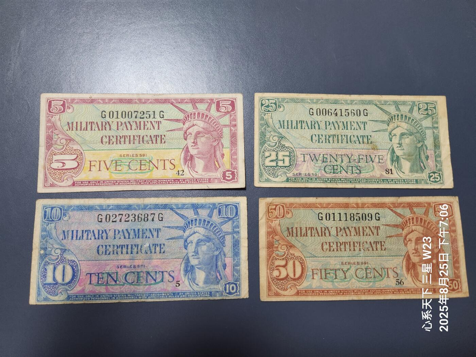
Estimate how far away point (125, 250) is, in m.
0.163
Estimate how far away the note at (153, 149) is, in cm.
17.1
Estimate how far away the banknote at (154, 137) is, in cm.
17.1
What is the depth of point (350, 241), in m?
0.167
